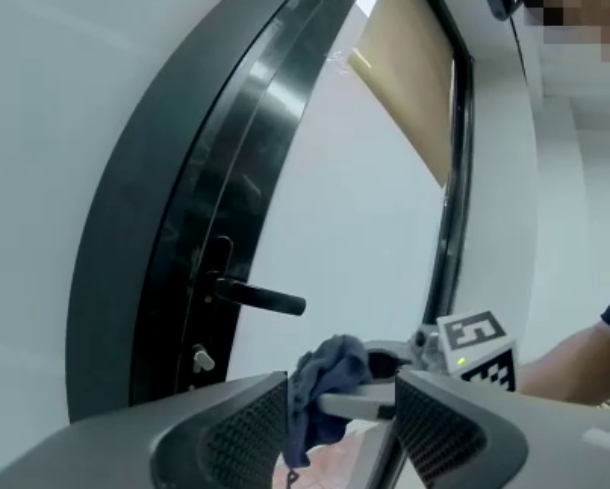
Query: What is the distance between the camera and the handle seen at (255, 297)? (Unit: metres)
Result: Roughly 0.245 m.
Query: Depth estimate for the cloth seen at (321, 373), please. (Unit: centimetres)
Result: I'd estimate 18.2 cm.
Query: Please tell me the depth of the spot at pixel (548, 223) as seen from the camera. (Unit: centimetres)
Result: Looks like 84.1 cm.
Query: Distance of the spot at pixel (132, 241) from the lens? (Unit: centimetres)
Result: The depth is 17.4 cm.
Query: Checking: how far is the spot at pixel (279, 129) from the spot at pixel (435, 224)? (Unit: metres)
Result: Roughly 0.612 m.
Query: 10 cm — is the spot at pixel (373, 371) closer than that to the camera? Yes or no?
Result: no
